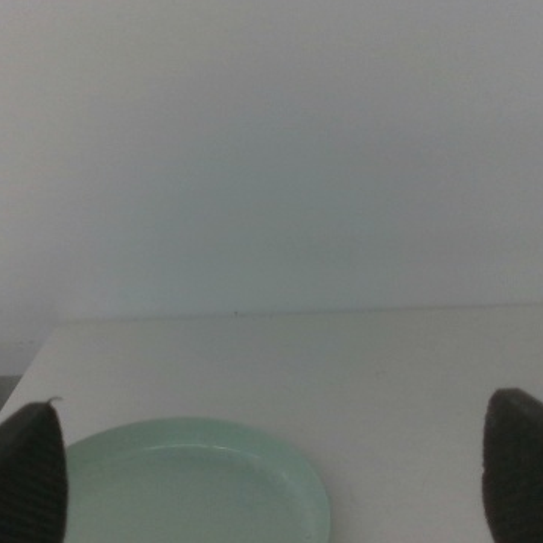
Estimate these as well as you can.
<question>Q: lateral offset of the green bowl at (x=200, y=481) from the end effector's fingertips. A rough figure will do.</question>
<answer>4 centimeters left</answer>
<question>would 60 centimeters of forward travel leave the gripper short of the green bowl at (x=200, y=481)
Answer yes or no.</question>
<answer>no</answer>
